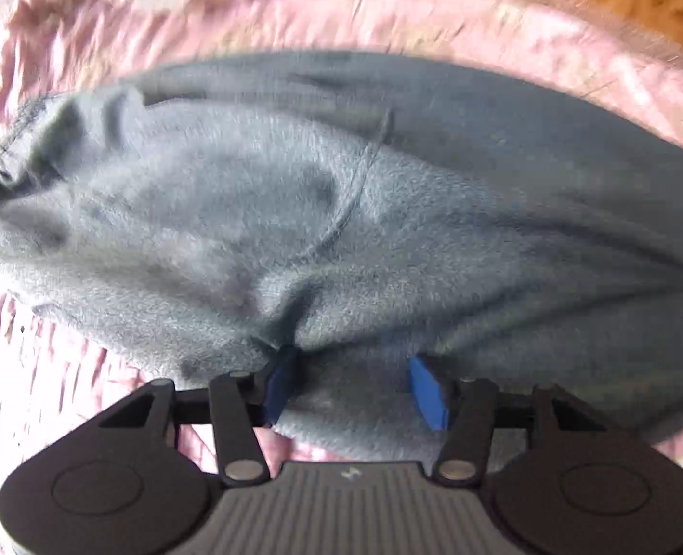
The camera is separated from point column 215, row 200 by 7.2 inches.
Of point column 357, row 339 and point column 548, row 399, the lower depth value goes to point column 548, row 399.
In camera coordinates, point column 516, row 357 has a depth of 5.9 inches.
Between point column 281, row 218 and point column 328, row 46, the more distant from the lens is point column 328, row 46.
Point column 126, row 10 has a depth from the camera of 10.4 inches.
